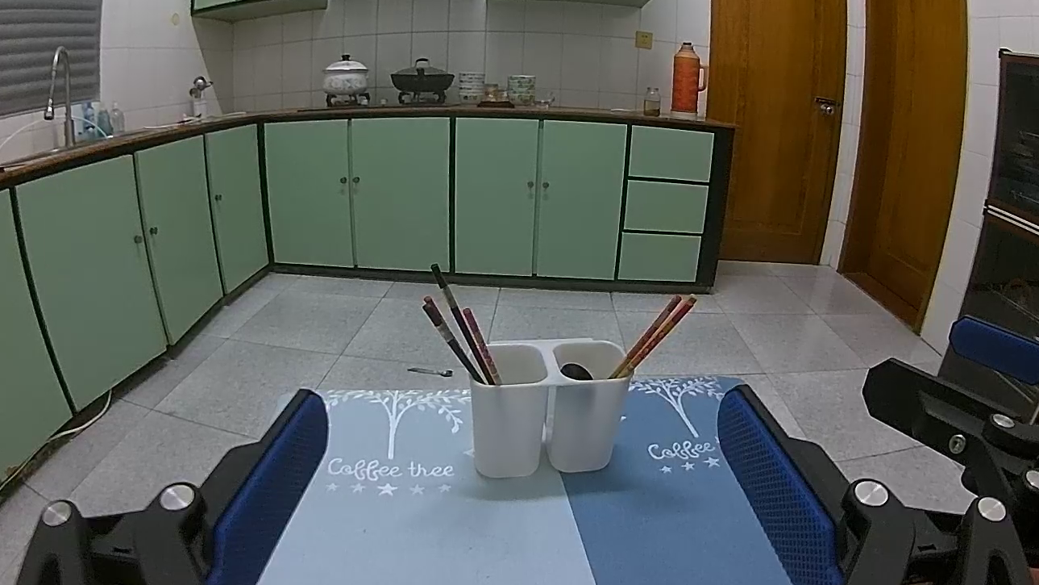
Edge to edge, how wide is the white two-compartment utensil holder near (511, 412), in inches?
5.6
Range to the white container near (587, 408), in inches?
17.3
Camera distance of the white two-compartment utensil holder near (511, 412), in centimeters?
43.0
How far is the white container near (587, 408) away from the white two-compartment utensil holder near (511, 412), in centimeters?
7.0
